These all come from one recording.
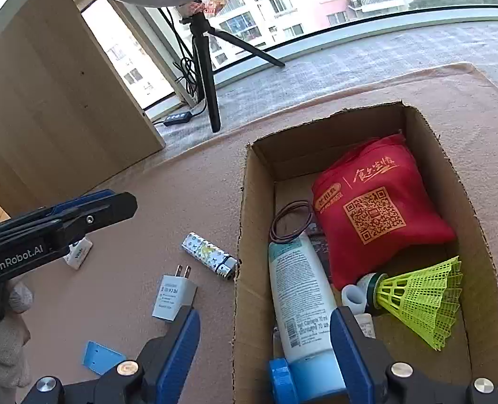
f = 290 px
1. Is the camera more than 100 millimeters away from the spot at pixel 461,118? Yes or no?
yes
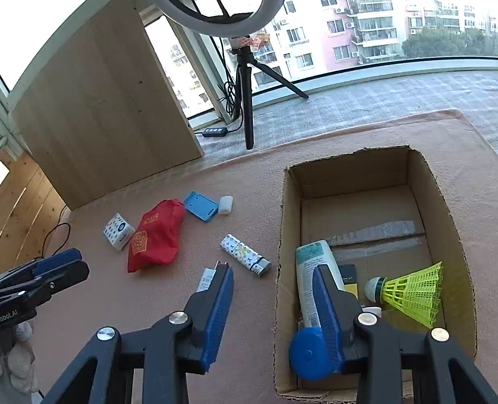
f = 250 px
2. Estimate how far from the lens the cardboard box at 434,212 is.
The range from the camera to the cardboard box at 434,212 is 213 millimeters.
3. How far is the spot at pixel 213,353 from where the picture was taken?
The distance from the camera to the spot at pixel 213,353 is 70 millimeters.
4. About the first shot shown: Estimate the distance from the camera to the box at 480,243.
Relative to the camera, the box at 480,243 sits at a depth of 144 millimeters.
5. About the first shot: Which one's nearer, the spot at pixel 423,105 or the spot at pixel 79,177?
Measured from the camera, the closer of the spot at pixel 423,105 and the spot at pixel 79,177 is the spot at pixel 423,105.
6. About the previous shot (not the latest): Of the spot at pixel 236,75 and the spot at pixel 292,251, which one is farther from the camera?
Between the spot at pixel 236,75 and the spot at pixel 292,251, the one that lies farther from the camera is the spot at pixel 236,75.
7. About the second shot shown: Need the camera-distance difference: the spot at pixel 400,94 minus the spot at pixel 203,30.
The camera's distance to the spot at pixel 400,94 is greater than its distance to the spot at pixel 203,30 by 61 millimeters.
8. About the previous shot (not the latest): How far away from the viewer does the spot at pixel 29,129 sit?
The z-distance from the camera to the spot at pixel 29,129 is 476 millimeters.
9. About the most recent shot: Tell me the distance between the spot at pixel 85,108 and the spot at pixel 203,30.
Measured point to point, the spot at pixel 85,108 and the spot at pixel 203,30 are 331 millimeters apart.
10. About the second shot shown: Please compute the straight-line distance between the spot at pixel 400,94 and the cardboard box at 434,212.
Straight-line distance, the spot at pixel 400,94 to the cardboard box at 434,212: 349 millimeters.
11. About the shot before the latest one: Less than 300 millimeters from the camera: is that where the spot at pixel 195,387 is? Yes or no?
yes
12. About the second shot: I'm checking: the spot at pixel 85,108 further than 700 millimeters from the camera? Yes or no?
no
